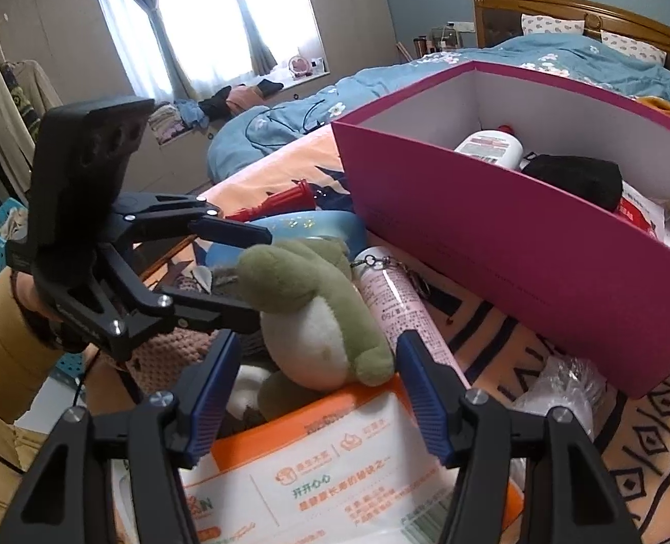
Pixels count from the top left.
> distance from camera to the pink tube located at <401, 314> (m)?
0.191 metres
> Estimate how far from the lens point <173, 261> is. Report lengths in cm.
34.0 centimetres
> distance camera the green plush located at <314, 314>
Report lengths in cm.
12.0 centimetres
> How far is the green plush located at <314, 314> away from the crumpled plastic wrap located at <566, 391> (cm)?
12.4 centimetres
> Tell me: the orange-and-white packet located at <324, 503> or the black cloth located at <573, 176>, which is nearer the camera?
the orange-and-white packet
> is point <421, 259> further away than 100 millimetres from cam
yes
